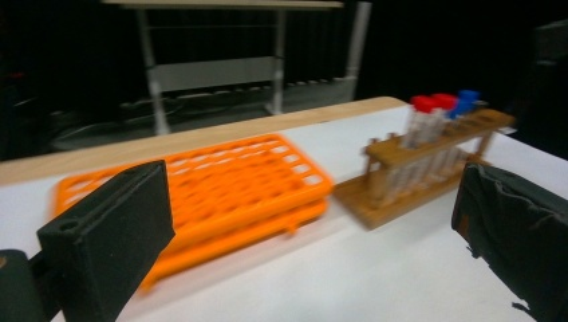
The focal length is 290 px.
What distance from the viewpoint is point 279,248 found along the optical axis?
0.282 meters

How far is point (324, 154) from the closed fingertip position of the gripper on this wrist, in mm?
324

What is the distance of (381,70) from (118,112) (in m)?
1.371

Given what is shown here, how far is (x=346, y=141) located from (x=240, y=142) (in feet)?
0.640

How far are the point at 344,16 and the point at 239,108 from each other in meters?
1.215

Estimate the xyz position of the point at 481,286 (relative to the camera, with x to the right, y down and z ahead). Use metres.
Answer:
(0.177, 0.112, 0.258)

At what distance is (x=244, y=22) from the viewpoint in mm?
1966

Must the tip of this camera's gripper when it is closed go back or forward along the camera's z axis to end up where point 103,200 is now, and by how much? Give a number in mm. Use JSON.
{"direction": "back", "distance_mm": 47}

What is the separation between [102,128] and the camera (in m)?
1.762

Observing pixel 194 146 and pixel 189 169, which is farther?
pixel 194 146

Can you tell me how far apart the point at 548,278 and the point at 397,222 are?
0.893ft

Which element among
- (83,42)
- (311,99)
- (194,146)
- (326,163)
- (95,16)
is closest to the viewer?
(326,163)

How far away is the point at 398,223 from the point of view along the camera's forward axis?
320 millimetres

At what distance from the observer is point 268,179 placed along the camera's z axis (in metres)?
0.299

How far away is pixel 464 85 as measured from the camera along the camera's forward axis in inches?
44.14

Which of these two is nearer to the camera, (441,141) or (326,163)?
(441,141)

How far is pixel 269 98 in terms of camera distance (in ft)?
7.452

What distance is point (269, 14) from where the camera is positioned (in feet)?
6.654

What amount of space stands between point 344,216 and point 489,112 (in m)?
0.252

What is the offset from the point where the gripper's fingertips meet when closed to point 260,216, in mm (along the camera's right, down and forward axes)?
(-31, 42, 150)

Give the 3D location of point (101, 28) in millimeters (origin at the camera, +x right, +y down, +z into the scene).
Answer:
(-824, -598, 1299)

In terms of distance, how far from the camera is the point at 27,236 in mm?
275

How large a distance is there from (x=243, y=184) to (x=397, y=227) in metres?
0.172

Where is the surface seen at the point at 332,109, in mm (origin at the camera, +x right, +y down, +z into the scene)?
(107, -114, 637)

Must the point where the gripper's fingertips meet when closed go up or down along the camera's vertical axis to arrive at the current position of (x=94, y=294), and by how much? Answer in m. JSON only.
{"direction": "down", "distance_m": 0.020}

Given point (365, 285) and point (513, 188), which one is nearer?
point (513, 188)

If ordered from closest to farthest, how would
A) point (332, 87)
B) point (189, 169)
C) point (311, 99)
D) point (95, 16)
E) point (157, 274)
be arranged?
1. point (157, 274)
2. point (189, 169)
3. point (95, 16)
4. point (311, 99)
5. point (332, 87)
